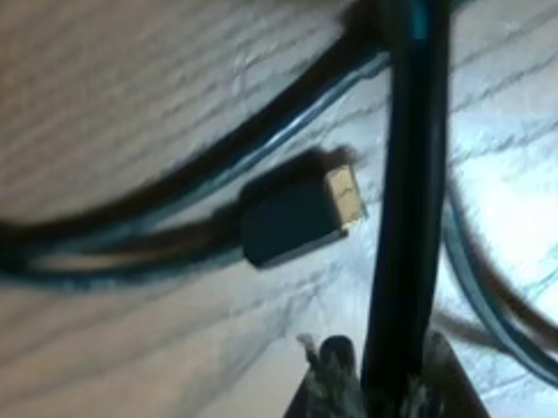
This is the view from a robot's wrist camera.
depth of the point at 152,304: 18.5 centimetres
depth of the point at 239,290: 18.1 centimetres
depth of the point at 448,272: 17.3 centimetres
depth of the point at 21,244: 18.1 centimetres
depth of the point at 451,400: 7.9 centimetres
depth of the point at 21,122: 16.7 centimetres
